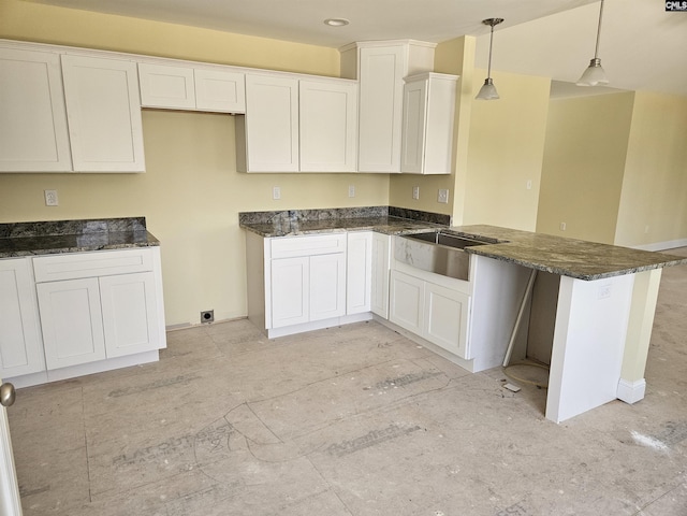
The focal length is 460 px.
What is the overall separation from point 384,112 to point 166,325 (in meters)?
2.58

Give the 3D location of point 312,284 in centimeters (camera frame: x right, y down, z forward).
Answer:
(-25, 22, 376)

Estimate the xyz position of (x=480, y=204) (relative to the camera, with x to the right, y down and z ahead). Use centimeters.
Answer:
(150, -58, 501)

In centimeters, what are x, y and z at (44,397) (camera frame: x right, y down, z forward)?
(-184, 85, 280)

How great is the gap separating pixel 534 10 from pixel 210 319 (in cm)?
341

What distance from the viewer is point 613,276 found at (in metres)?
2.41

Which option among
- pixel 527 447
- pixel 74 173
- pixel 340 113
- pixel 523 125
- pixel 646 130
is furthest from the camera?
pixel 646 130

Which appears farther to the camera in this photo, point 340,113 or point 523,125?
point 523,125

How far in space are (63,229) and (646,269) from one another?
12.3 ft

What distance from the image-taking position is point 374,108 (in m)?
3.92

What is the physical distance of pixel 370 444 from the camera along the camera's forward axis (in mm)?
2375

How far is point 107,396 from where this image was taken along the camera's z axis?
2.82m

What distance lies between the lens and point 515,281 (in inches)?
127

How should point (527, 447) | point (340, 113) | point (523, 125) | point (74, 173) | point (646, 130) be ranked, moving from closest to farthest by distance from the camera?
point (527, 447)
point (74, 173)
point (340, 113)
point (523, 125)
point (646, 130)

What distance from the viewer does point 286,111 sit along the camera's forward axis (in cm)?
364

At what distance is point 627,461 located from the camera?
2.26 meters

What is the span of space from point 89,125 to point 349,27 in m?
1.97

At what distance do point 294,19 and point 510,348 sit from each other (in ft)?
9.21

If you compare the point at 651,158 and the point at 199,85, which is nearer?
the point at 199,85

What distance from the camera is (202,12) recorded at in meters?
3.13

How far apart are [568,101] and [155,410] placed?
287 inches

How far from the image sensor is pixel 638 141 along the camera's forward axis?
666cm

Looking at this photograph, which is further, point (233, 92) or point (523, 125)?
point (523, 125)
